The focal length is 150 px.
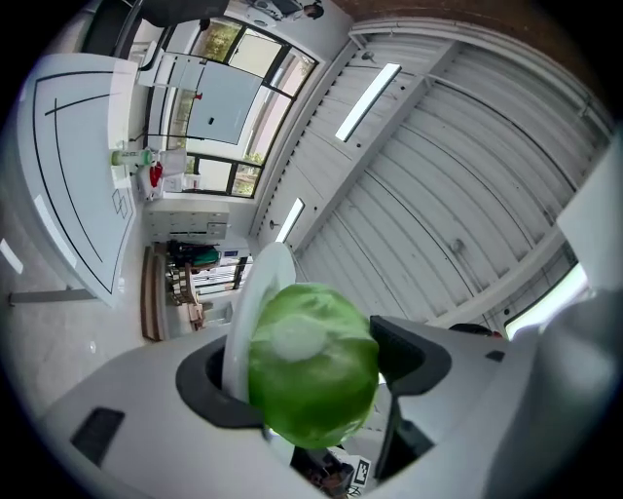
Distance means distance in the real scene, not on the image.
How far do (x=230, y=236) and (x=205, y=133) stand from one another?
2971 mm

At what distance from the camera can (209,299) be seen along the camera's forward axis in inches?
240.50

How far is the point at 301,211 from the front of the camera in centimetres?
217.3

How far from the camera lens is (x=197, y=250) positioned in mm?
3242

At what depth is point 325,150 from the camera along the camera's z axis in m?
2.15

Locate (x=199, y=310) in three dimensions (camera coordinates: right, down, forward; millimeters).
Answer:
(-5078, 2727, 5261)

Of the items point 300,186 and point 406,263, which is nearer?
point 406,263

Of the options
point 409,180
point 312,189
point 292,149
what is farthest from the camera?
point 292,149

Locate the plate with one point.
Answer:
(254, 301)

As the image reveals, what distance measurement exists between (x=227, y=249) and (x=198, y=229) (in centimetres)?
172.2

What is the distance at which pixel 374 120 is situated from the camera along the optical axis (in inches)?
58.00

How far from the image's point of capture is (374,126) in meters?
1.49

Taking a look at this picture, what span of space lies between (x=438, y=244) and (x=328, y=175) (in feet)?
5.79

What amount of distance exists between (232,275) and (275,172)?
5059 millimetres

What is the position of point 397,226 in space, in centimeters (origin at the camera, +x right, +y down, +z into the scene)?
(91.1, -24.4, 145.5)

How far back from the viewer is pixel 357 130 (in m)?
1.67

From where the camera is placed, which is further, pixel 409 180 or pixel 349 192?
pixel 349 192

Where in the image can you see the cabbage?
(312,366)

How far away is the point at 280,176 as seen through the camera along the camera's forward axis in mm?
3232
